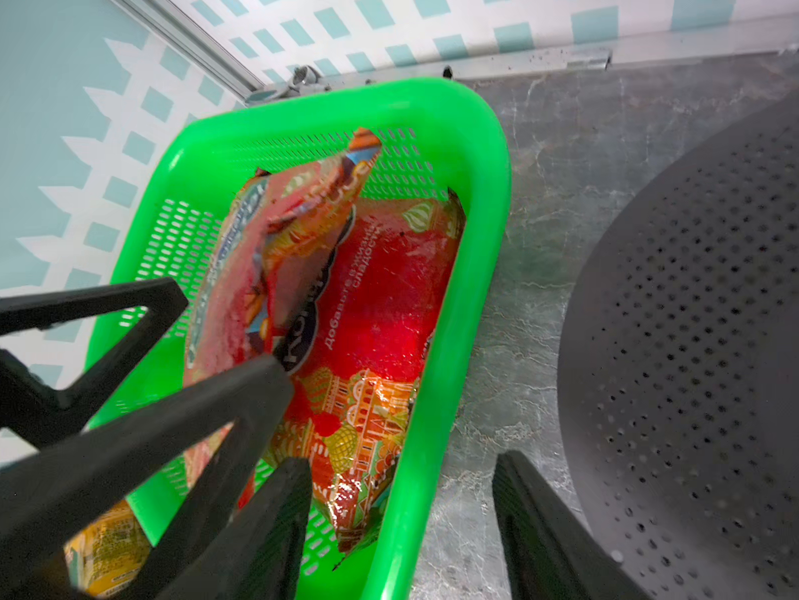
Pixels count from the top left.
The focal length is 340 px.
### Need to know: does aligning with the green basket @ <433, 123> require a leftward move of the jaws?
nope

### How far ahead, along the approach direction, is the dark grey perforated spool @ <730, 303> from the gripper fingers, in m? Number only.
0.037

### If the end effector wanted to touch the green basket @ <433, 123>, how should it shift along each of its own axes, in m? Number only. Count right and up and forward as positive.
0.015, 0.083, 0.126

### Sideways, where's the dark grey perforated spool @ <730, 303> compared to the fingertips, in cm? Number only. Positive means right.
10.9

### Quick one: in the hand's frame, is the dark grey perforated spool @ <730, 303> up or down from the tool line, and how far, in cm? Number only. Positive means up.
3.5

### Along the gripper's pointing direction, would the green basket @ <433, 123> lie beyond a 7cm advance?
yep

